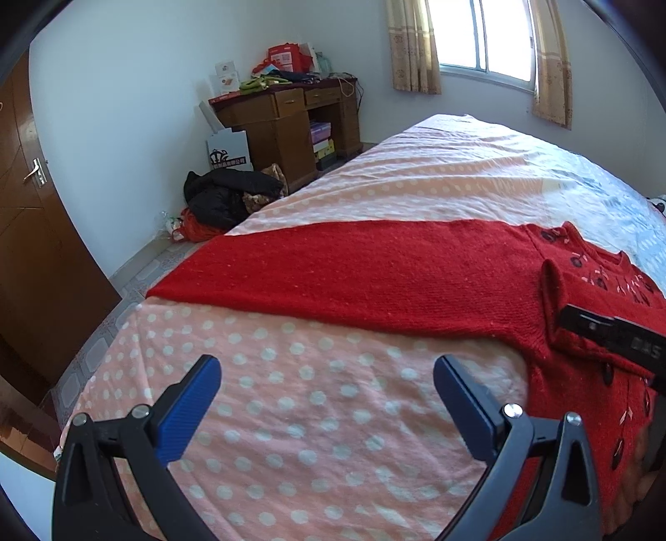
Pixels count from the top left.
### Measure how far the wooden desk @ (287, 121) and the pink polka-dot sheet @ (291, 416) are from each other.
155.8 centimeters

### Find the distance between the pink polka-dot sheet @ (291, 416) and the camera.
13.2 centimeters

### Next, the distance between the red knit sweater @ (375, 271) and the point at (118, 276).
158.2 centimeters

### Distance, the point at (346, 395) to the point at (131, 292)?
148.0 centimeters

